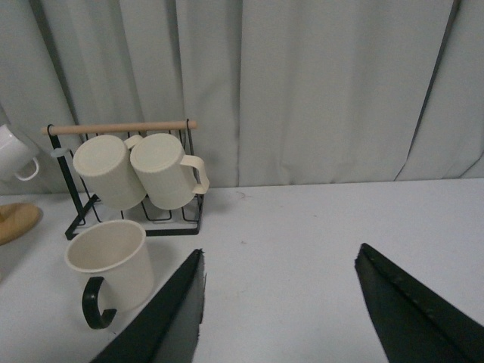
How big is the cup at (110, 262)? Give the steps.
Real size ≈ 11.6 cm
Opposite edges: (97, 224), (127, 309)
Size in the image = √((127 − 97)² + (309 − 224)²) = 90 px
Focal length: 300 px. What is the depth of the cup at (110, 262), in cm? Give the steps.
Distance from the camera = focal length × real size ÷ size in the image = 300 × 11.6 ÷ 90 = 38.7 cm
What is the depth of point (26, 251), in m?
0.484
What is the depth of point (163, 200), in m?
0.456
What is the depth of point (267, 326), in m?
0.361
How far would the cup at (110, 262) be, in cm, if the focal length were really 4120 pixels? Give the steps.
Distance from the camera = focal length × real size ÷ size in the image = 4120 × 11.6 ÷ 90 = 531.0 cm
